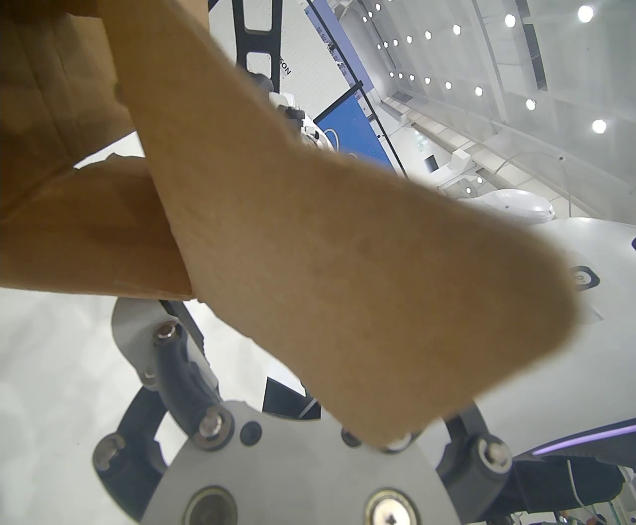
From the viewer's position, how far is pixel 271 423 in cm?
5.8

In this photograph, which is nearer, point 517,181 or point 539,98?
point 539,98

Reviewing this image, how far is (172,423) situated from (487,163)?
6270 millimetres

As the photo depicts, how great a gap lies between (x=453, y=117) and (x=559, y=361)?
689.0 centimetres

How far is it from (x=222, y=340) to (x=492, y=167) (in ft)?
19.92

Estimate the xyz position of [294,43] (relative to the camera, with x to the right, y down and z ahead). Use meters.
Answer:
(-0.095, -2.202, 2.240)

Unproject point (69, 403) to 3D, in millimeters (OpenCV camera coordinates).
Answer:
(-232, 135, 214)

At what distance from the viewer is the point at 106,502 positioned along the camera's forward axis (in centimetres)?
19.7

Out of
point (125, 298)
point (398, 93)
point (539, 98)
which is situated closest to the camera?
point (125, 298)

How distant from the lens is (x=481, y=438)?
63 millimetres

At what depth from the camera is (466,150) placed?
4.96m

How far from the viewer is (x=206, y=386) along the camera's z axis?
2.82 inches

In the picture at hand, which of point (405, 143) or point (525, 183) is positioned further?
point (405, 143)

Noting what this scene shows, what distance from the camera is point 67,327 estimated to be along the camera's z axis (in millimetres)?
240

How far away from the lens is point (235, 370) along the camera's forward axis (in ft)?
1.32

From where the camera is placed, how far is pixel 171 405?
0.213 ft

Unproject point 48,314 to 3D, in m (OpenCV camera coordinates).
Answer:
(-0.268, 0.051, 0.231)

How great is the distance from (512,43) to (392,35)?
9.890 feet

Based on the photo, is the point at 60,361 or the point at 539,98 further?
the point at 539,98

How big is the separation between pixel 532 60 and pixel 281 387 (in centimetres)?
520.0

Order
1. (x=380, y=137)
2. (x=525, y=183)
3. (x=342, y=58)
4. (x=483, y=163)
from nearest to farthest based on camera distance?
(x=342, y=58), (x=380, y=137), (x=525, y=183), (x=483, y=163)

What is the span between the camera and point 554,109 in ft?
10.30

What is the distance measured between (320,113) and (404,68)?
4.81 meters
